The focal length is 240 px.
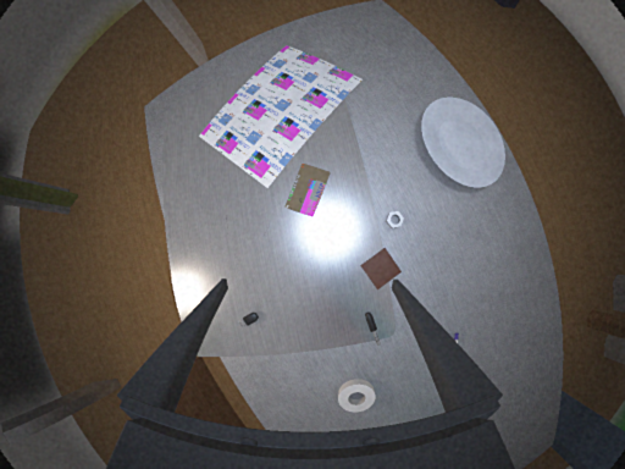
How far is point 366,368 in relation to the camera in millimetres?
374

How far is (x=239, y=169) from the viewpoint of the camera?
42.0 cm

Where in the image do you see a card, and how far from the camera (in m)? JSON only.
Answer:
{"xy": [308, 189], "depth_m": 0.402}

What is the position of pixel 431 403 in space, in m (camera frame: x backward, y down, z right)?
(-0.351, 0.345, 0.243)

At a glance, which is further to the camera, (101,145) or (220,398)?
(101,145)

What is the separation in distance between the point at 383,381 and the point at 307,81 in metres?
0.610

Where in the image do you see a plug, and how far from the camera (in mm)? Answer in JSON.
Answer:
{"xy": [372, 326], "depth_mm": 364}

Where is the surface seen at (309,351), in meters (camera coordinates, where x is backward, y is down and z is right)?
(-0.386, 0.208, -0.005)

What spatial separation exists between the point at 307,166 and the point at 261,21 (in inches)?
69.96

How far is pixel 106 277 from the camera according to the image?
127.5 cm

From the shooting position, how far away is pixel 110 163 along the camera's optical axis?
52.54 inches

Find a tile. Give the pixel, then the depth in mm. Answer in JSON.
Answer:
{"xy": [381, 268], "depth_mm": 378}

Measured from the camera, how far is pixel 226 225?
1.366 ft

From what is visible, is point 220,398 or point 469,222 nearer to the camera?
point 469,222

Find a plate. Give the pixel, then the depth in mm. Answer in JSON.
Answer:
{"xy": [463, 142], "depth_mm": 372}

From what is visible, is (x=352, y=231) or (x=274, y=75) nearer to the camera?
(x=352, y=231)

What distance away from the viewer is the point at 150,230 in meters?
1.234

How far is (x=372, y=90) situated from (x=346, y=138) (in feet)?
0.422

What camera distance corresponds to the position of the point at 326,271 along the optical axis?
39.1 centimetres

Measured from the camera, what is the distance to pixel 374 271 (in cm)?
37.9

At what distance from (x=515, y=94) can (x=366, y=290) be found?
1839 mm

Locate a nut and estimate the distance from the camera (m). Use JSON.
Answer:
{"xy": [399, 219], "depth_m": 0.373}
